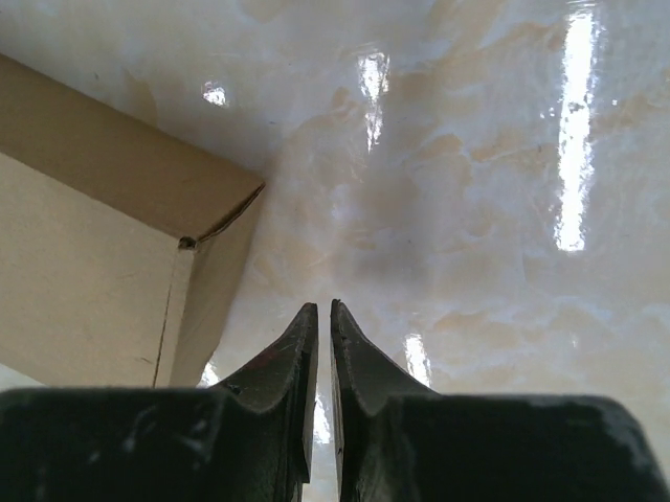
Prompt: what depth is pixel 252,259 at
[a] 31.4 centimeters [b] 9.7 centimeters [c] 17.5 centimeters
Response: c

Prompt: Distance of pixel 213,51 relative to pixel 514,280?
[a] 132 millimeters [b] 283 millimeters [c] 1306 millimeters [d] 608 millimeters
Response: a

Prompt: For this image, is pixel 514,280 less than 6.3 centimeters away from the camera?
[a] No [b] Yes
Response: a

